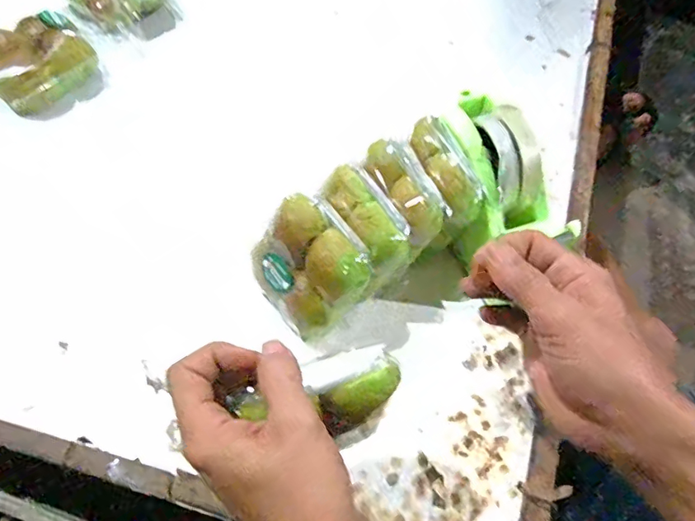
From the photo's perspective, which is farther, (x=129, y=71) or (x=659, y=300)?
(x=659, y=300)

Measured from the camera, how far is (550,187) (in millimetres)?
569

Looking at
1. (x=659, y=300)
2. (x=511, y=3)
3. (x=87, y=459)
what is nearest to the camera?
(x=87, y=459)

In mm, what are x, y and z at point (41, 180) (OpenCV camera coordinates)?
(-330, -83, 563)

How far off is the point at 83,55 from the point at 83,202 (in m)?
0.171

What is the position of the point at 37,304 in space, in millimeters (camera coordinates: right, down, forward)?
(-290, 43, 475)

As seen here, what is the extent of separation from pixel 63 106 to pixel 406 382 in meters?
0.481

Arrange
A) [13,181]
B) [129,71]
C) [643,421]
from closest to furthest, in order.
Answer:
[643,421] → [13,181] → [129,71]

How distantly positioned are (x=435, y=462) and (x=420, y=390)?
0.065 meters

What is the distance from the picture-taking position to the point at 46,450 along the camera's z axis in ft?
1.282

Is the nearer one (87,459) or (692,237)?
(87,459)

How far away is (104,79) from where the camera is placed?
0.615 meters

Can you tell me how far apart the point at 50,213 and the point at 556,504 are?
1.850 feet

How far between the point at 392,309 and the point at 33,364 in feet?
1.056

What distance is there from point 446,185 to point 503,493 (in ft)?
0.877

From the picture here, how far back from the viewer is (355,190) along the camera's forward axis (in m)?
0.430

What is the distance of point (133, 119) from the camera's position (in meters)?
0.606

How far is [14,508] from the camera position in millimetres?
498

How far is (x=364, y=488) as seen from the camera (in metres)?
0.405

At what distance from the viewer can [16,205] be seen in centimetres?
54.5

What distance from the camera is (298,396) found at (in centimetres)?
24.3

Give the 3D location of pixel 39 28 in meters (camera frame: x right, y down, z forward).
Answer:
(-0.341, -0.252, 0.599)

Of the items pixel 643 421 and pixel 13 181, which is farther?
pixel 13 181
